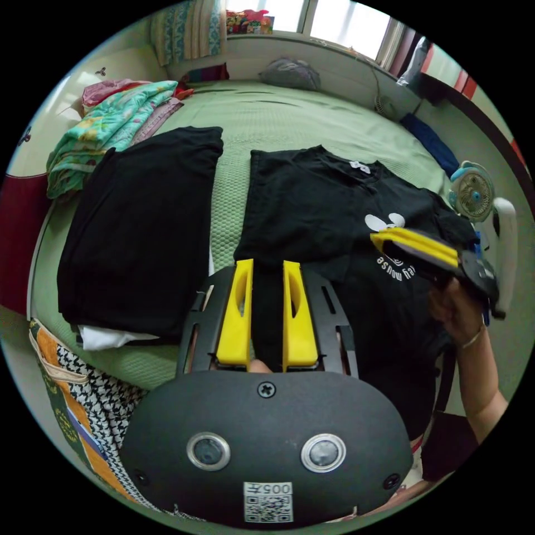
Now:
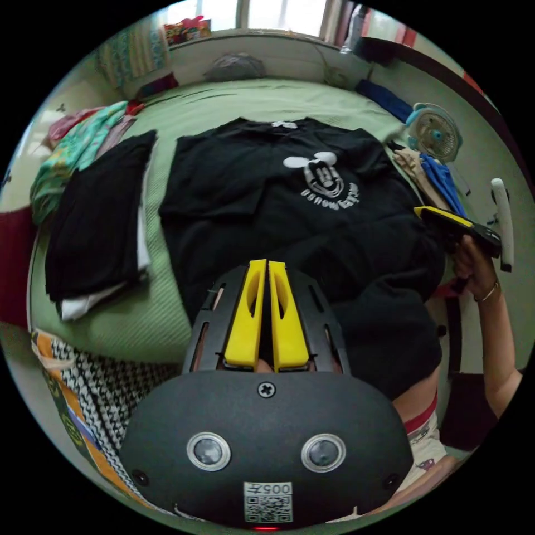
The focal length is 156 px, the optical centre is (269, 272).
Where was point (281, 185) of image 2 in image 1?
[363, 250]
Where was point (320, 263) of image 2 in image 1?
[383, 333]
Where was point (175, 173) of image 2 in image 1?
[256, 202]
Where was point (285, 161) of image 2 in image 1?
[366, 220]
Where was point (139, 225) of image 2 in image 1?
[209, 262]
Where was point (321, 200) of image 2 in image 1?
[391, 270]
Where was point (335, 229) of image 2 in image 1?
[397, 302]
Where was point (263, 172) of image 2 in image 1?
[350, 231]
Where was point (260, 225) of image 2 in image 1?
[345, 293]
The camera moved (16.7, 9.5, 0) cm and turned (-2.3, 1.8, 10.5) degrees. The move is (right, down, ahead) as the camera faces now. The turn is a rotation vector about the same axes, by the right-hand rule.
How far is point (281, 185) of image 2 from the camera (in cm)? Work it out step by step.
Match in image 1: (363, 250)
Lens distortion: too large to triangulate
Estimated depth ≈ 32.4 cm
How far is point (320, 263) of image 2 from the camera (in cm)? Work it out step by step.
Match in image 1: (383, 333)
Lens distortion: too large to triangulate
Estimated depth ≈ 29.0 cm
